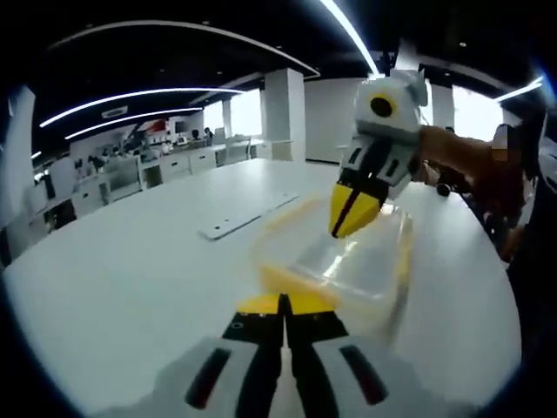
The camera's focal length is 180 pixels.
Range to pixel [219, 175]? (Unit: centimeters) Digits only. 78
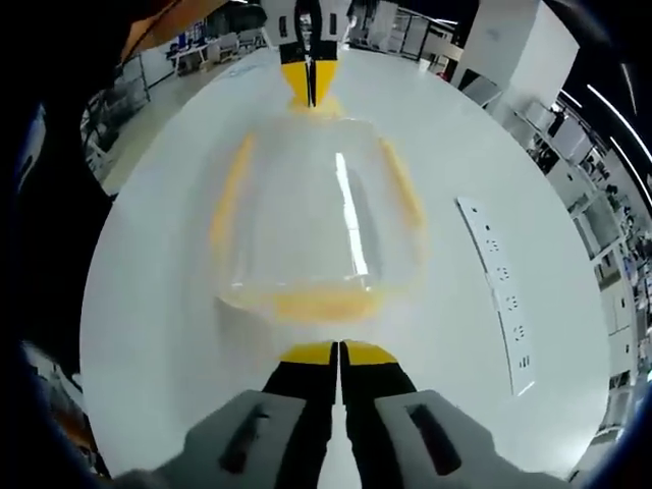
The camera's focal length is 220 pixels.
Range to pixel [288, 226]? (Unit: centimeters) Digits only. 22
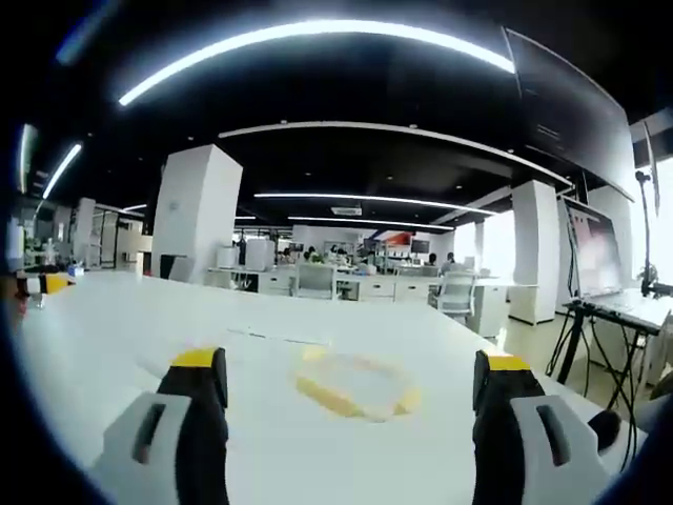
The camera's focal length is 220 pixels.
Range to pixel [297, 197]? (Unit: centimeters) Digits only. 513
